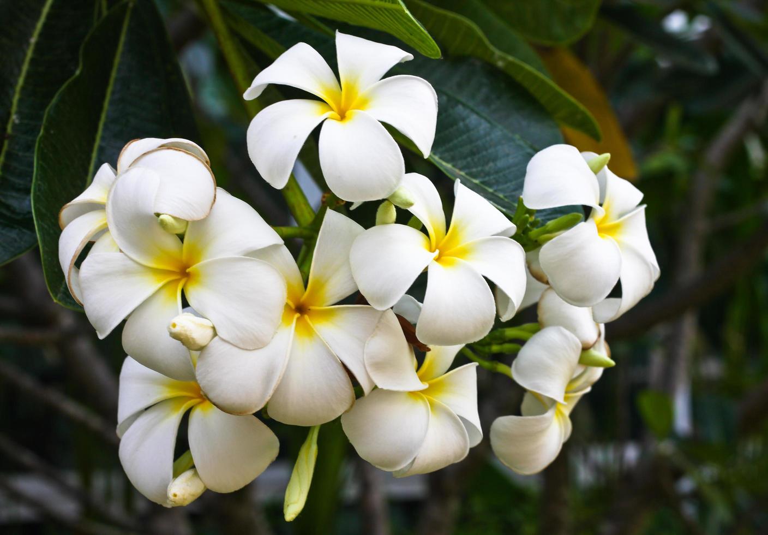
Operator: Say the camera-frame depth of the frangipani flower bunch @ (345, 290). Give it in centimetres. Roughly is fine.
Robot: The frangipani flower bunch @ (345, 290) lies at roughly 41 cm from the camera.
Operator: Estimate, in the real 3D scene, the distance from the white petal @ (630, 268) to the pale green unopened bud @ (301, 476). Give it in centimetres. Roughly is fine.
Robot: distance from the white petal @ (630, 268) to the pale green unopened bud @ (301, 476) is roughly 16 cm
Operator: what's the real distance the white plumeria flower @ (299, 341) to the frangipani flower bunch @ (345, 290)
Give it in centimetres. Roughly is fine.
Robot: Measured point to point, the white plumeria flower @ (299, 341) and the frangipani flower bunch @ (345, 290) are 3 cm apart.
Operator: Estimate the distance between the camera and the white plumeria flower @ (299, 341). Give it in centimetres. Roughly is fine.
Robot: In camera coordinates, the white plumeria flower @ (299, 341) has a depth of 40 cm.
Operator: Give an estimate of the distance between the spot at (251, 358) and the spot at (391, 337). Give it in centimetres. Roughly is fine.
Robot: The straight-line distance between the spot at (251, 358) and the spot at (391, 337) is 5 cm.
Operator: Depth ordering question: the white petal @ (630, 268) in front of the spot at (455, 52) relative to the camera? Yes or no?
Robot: Yes
